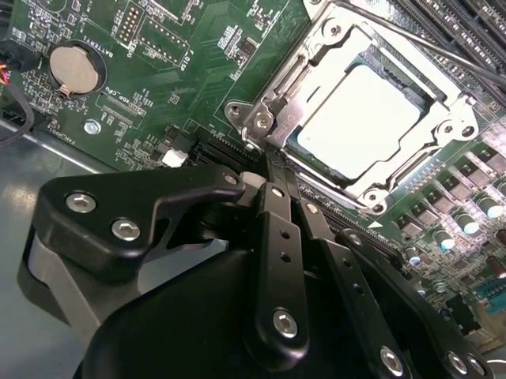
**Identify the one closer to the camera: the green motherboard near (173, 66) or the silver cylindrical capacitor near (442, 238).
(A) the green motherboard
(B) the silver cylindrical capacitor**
A

